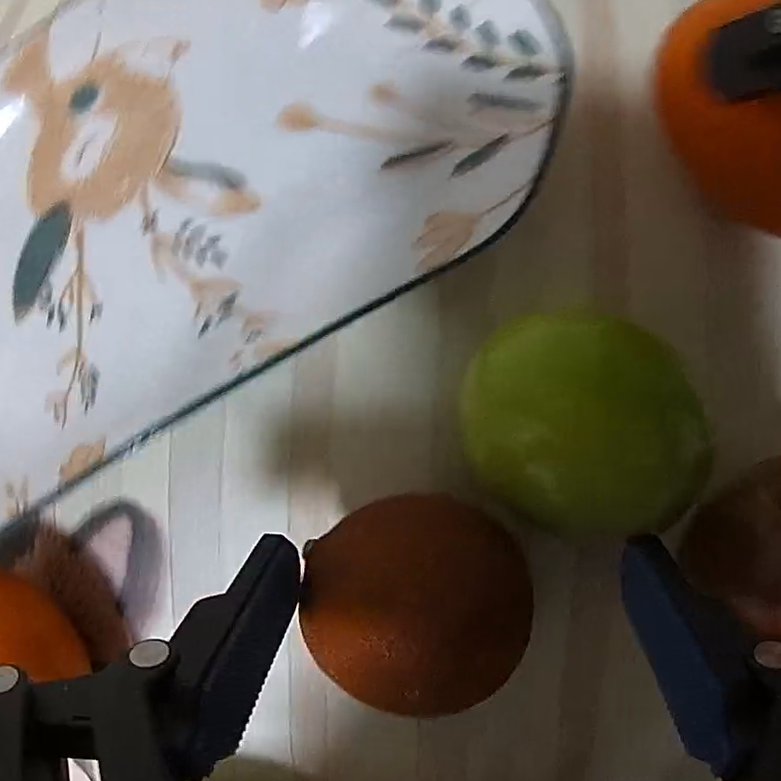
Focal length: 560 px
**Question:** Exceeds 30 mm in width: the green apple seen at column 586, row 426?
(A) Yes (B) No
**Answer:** A

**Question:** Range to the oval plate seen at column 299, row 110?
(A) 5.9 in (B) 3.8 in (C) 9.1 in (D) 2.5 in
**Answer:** A

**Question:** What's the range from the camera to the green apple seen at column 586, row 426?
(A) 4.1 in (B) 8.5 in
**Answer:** A

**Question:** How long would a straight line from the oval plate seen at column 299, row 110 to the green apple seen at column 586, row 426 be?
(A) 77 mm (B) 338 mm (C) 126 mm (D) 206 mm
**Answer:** C

